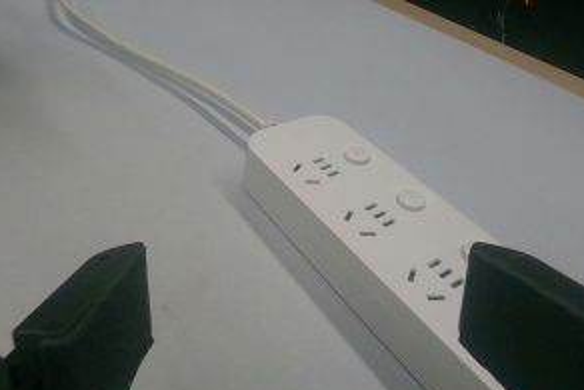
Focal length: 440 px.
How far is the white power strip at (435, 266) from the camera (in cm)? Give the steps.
Real size ≈ 7.1 cm
Endpoints: (369, 327), (477, 229)
Apparent size = √((477 − 369)² + (327 − 229)²) = 146 px
Distance = focal length × real size ÷ apparent size = 440 × 7.1 ÷ 146 = 21.4 cm
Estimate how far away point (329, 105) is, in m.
0.34
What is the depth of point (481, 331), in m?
0.09
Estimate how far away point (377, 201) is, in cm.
21.8
